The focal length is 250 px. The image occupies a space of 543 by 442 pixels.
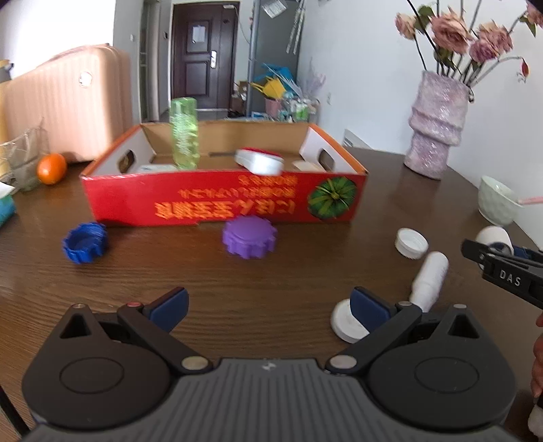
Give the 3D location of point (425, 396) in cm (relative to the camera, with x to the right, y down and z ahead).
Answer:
(3.5, 3.9, 4.0)

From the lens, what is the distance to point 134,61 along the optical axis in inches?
91.79

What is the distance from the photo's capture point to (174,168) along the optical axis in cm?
30.8

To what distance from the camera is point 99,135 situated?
37.6cm

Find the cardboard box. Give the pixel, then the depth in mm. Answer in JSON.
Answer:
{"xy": [224, 207], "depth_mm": 270}

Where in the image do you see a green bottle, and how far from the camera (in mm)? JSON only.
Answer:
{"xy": [184, 134], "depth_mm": 278}

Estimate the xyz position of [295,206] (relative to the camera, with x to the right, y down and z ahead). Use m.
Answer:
(0.028, -0.022, 0.283)

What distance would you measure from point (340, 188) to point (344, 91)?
142.5 centimetres

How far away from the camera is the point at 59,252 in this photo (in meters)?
0.218

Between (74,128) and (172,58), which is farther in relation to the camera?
(172,58)

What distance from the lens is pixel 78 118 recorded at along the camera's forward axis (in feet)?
1.119

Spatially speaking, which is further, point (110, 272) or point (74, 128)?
point (74, 128)

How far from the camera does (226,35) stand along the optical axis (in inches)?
134.17

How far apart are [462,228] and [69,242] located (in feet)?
1.803

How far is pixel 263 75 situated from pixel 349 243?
8.717 ft

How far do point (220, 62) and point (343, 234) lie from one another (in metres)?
4.561

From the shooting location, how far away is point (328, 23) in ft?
4.873

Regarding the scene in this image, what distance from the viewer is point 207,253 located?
0.247 metres

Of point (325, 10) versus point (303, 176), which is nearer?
point (303, 176)
